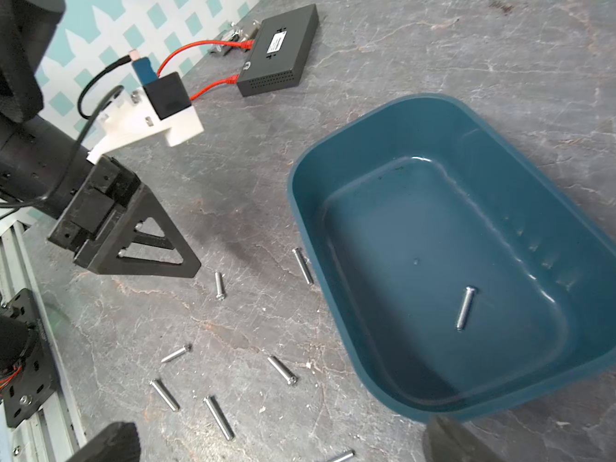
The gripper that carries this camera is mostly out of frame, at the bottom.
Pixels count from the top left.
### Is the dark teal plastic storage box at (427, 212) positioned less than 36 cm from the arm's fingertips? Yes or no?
yes

